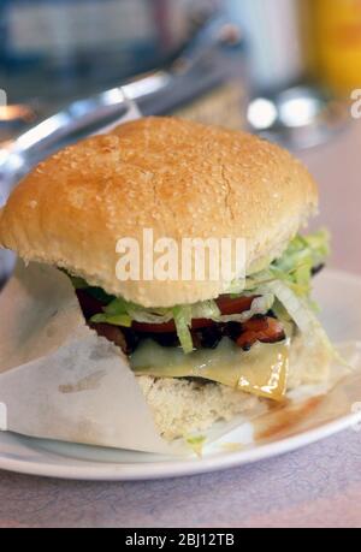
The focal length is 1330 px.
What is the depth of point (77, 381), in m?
0.46
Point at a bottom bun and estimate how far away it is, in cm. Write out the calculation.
Position in the image: (219, 398)
Edge pixels: (152, 413), (330, 360)
Span in the image = sqrt((330 - 152)^2 + (413 - 360)^2) = 186 px
Real span ≈ 6.8 cm
Distance = focal length * real span / span in the image = 1330 * 6.8 / 186 = 48.6 cm
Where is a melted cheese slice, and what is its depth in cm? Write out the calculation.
Position in the image: (220, 366)
Edge pixels: (130, 358), (288, 371)
Span in the image = sqrt((288 - 130)^2 + (371 - 358)^2) = 159 px
Real span ≈ 5.8 cm
Distance = focal length * real span / span in the image = 1330 * 5.8 / 159 = 48.5 cm
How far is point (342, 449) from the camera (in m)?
0.47
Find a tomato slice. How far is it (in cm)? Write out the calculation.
Position in the image: (200, 324)
Edge pixels: (137, 331), (253, 300)
Span in the image = sqrt((253 - 137)^2 + (331 - 300)^2) = 120 px
Real span ≈ 4.4 cm
Distance = focal length * real span / span in the image = 1330 * 4.4 / 120 = 48.8 cm
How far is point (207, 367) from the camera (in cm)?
48.1
